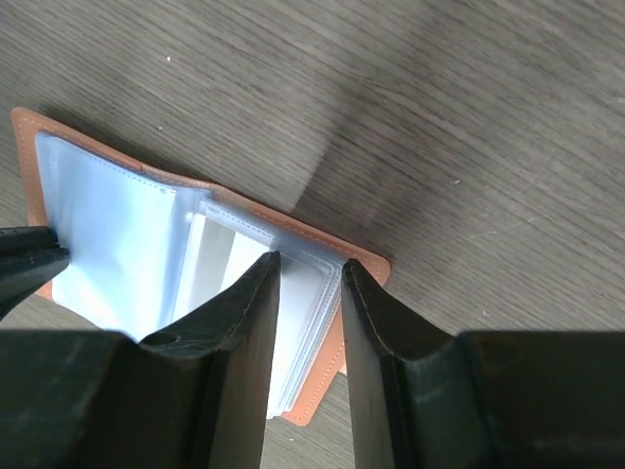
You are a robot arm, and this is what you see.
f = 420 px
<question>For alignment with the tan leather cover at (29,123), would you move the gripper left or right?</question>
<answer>Left.</answer>
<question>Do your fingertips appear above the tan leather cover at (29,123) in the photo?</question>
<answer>No.</answer>
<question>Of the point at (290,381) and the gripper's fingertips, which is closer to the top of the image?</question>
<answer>The gripper's fingertips.</answer>
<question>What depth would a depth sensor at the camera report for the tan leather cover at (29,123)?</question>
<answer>Around 163 millimetres.</answer>
